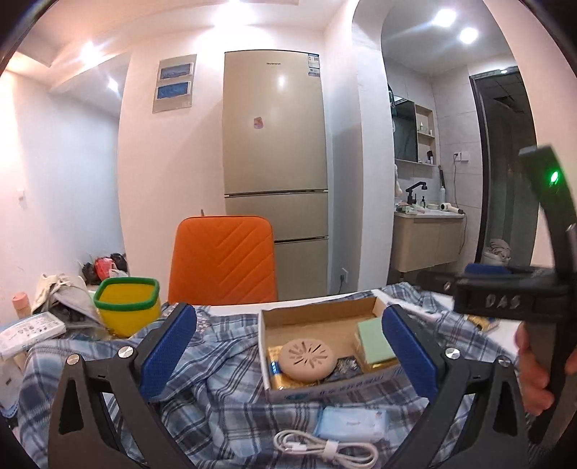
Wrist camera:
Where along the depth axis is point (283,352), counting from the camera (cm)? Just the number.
28.4
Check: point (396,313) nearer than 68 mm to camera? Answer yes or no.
No.
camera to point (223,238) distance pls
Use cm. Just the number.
66.6
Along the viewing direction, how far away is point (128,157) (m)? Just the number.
1.267
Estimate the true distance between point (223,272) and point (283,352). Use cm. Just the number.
43.3
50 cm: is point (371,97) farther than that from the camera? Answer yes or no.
Yes.
